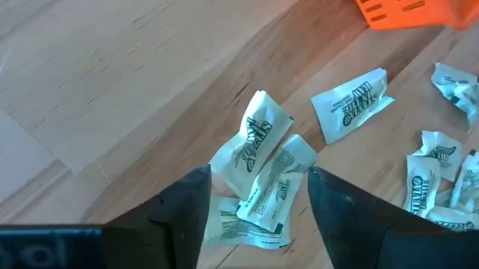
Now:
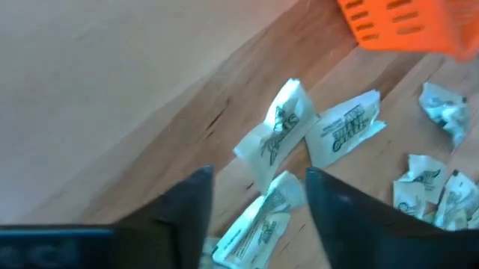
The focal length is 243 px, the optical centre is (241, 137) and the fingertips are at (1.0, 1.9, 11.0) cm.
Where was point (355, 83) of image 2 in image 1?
[366, 61]
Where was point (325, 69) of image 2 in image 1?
[338, 49]
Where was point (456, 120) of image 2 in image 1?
[469, 98]
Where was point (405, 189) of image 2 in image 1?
[418, 163]
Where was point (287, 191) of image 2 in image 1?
[296, 152]
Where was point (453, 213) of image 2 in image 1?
[471, 191]
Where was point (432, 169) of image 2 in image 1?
[446, 146]
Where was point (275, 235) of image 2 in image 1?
[291, 191]
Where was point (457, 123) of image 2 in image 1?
[470, 101]
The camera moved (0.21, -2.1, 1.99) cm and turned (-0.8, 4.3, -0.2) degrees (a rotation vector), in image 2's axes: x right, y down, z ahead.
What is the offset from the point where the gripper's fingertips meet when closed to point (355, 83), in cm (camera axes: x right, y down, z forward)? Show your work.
Match in image 1: (366, 61)
Lens distortion: small
With the camera's turn undone = (366, 61) rotated by (0.8, -4.3, 0.2) degrees = (344, 60)
Disparity in y = 60 - 83 = -23 px
Pixels from centre = 60 - 137 = -77 px
Depth = (focal length * move down - pixels from centre * move ahead) / disparity = (243 * (-2.1) - (-77) * 1.99) / (-23) = (-510.3 - (-153.23)) / (-23) = -357.07 / (-23) = 15.5 cm
Right of the camera = (x - centre x) * depth / focal length = (355 - 241) * 15.5 / 243 = 7.3 cm
Down from the camera = (y - centre y) * depth / focal length = (83 - 137) * 15.5 / 243 = -3.4 cm
From the fingertips = (right, down, depth) - fingertips = (7.3, -3.4, 15.5) - (1.0, 1.9, 11.0) = (6.3, -5.3, 4.5) cm
Between the fingers? no
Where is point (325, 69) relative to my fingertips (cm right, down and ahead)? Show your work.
Match in image 1: (338, 49)
Lens distortion: small
With the camera's turn undone = (338, 49) rotated by (0.8, -4.3, 0.2) degrees = (318, 48)
Disparity in y = 48 - 69 = -21 px
Pixels from centre = 48 - 137 = -89 px
Depth = (focal length * move down - pixels from centre * move ahead) / disparity = (243 * (-2.1) - (-89) * 1.99) / (-21) = (-510.3 - (-177.11)) / (-21) = -333.19 / (-21) = 15.9 cm
Right of the camera = (x - centre x) * depth / focal length = (325 - 241) * 15.9 / 243 = 5.5 cm
Down from the camera = (y - centre y) * depth / focal length = (69 - 137) * 15.9 / 243 = -4.4 cm
From the fingertips = (right, down, depth) - fingertips = (5.5, -4.4, 15.9) - (1.0, 1.9, 11.0) = (4.5, -6.3, 4.9) cm
Between the fingers? no
